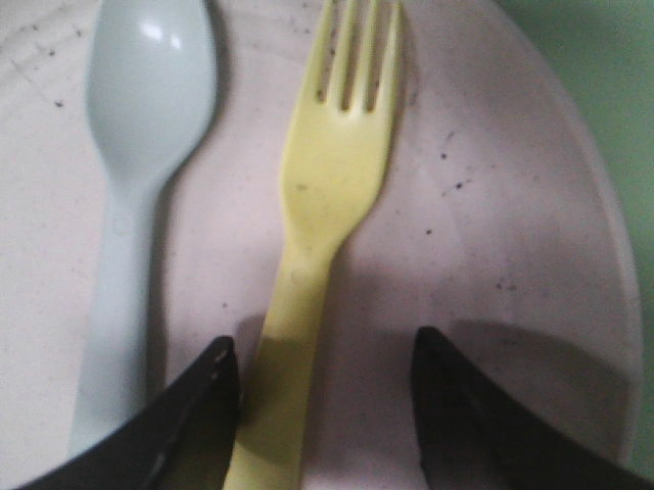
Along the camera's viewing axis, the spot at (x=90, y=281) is 5 inches out.
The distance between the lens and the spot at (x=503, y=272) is 5 inches.
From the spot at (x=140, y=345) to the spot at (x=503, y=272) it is 3 inches.
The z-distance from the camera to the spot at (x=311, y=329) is 5 inches.
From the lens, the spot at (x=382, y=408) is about 5 inches away.
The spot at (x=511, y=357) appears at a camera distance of 5 inches.
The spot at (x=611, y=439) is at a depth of 4 inches.
